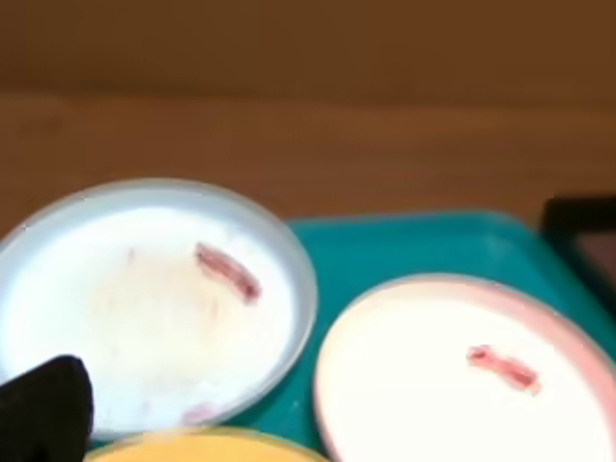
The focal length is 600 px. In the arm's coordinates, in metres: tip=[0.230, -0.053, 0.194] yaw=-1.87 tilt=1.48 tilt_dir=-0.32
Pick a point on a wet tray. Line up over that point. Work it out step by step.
Wet tray: at (367, 250)
Spot straight below the gripper: below the image
Gap right in the image ≈ 0.031 m
Gap up in the image ≈ 0.291 m
Image right, in the arm's axes = (cos(yaw), sin(yaw)) = (cos(-1.87), sin(-1.87)) = (-0.295, -0.956)
Image up, in the arm's axes = (-sin(yaw), cos(yaw)) = (0.956, -0.295)
Move = gap right * image right + gap up * image up = 0.031 * (-0.295, -0.956) + 0.291 * (0.956, -0.295) = (0.269, -0.115) m
Target = tip + move = (0.230, -0.053) + (0.269, -0.115) = (0.499, -0.168) m
Distance to move = sqrt(0.269^2 + (-0.115)^2) = 0.293 m
Lined up already (within 0.02 m)? 0.293 >= 0.02, so no
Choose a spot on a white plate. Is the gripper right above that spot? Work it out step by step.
White plate: at (77, 296)
Spot straight below the gripper: below the image
Gap right in the image ≈ -0.141 m
Gap up in the image ≈ 0.194 m
Image right, in the arm's axes = (cos(yaw), sin(yaw)) = (cos(-1.87), sin(-1.87)) = (-0.295, -0.956)
Image up, in the arm's axes = (-sin(yaw), cos(yaw)) = (0.956, -0.295)
Move = gap right * image right + gap up * image up = -0.141 * (-0.295, -0.956) + 0.194 * (0.956, -0.295) = (0.227, 0.078) m
Target = tip + move = (0.230, -0.053) + (0.227, 0.078) = (0.457, 0.025) m
Distance to move = sqrt(0.227^2 + 0.078^2) = 0.240 m
Lined up (within 0.02 m)? 0.240 >= 0.02, so no
